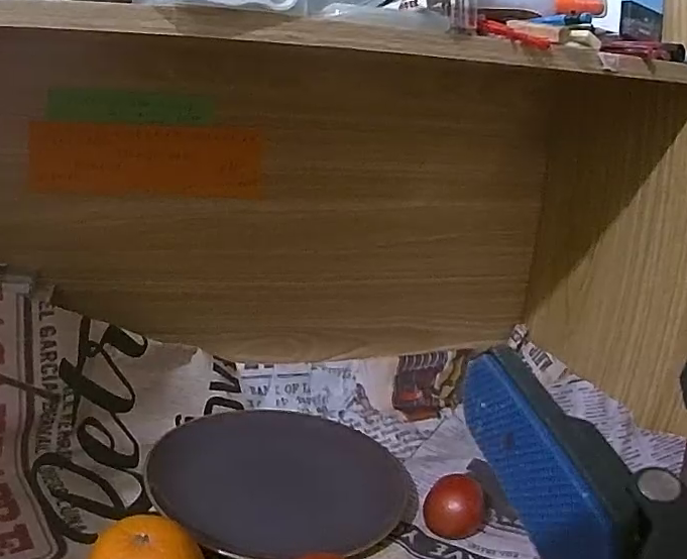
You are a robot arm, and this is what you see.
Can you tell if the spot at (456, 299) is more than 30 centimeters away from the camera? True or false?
True.

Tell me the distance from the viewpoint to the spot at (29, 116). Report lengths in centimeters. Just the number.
46

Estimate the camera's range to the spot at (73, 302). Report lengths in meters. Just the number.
0.52

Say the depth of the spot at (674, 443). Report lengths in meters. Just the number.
0.47

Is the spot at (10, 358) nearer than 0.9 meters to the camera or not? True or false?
True.

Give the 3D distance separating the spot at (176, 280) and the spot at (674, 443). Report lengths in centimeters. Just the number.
47

